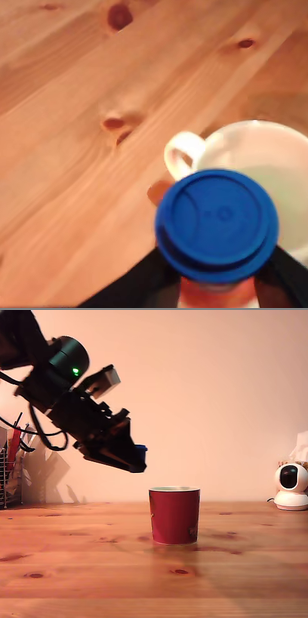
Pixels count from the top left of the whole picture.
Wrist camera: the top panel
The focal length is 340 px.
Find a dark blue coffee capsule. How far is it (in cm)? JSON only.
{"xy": [217, 221], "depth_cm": 9.1}
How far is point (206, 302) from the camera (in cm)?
22.6
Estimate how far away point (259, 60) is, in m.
0.348
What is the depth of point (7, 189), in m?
0.255
